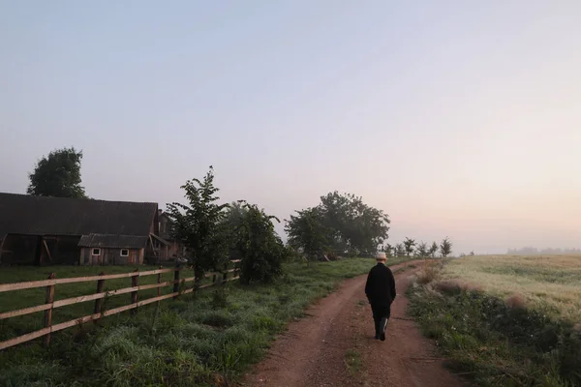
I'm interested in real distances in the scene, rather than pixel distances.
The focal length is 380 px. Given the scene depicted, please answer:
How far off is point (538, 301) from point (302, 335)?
6.84 m

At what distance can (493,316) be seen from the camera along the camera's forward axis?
1108cm

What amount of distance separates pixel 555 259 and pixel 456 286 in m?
22.4

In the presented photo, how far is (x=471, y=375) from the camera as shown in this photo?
22.8 ft

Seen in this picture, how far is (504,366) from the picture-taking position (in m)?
6.91

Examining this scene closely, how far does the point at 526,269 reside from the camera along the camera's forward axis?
24109 millimetres

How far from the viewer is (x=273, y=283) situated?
59.2 feet

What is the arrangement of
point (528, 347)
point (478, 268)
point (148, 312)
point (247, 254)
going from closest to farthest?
point (528, 347)
point (148, 312)
point (247, 254)
point (478, 268)

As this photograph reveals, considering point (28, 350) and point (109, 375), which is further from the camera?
point (28, 350)

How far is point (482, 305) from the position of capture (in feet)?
39.6

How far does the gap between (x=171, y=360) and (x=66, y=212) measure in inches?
1592

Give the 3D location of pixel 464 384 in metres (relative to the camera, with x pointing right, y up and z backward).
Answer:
(3.00, -3.31, -6.58)

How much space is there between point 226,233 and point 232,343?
21.4 feet

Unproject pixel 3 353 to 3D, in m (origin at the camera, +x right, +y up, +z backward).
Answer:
(-4.98, -2.78, -6.61)

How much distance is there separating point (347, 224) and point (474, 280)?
49089mm

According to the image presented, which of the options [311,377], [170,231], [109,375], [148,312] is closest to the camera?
[109,375]

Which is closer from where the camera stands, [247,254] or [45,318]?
[45,318]

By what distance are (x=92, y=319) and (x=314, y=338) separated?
4982 millimetres

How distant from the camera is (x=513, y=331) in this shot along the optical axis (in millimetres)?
9836

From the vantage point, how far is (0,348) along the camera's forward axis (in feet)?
19.6

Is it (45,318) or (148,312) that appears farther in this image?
(148,312)

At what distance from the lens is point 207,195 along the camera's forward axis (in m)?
13.3

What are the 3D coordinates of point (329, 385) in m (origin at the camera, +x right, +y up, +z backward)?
(0.64, -3.12, -6.18)
